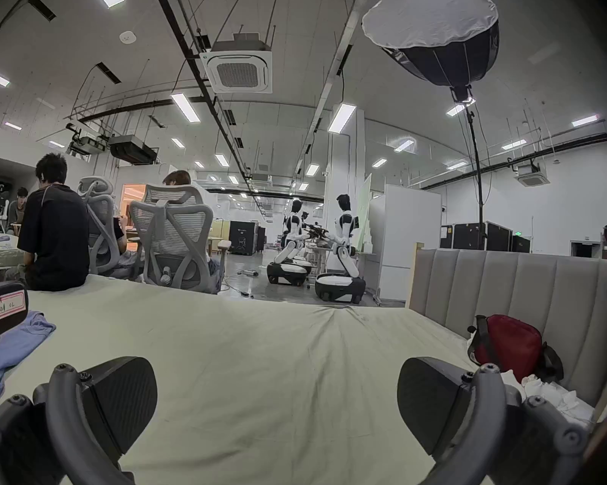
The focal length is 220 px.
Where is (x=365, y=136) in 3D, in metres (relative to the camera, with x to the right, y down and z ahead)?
(2.072, -3.413, 6.345)

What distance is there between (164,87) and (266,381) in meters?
6.53

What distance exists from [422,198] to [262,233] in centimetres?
578.3

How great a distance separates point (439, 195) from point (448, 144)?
5.22m

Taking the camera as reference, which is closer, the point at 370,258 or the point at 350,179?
the point at 370,258

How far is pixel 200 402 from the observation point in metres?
0.29

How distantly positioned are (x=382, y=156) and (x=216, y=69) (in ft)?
19.79

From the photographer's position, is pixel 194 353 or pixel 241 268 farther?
pixel 241 268

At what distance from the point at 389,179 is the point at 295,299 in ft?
20.36

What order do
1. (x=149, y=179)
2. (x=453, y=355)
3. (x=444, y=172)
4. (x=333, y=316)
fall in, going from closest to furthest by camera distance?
(x=453, y=355) < (x=333, y=316) < (x=149, y=179) < (x=444, y=172)

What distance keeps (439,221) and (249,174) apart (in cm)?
707.5

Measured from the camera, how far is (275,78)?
4.49 m

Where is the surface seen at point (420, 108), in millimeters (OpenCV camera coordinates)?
(3384, -3750, 4832)

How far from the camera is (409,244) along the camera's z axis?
301.0 centimetres

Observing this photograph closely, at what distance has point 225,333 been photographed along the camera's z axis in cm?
61.2

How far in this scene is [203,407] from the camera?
11.04 inches

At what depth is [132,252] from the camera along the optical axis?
4.642ft

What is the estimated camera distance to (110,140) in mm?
4280

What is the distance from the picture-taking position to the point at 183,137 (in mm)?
6355

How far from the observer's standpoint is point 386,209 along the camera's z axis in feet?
9.94

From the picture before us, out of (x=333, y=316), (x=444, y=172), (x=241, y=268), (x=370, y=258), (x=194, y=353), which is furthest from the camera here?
(x=444, y=172)

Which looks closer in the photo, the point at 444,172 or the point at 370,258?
the point at 370,258

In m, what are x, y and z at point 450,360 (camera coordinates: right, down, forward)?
(0.466, 0.352, 0.505)
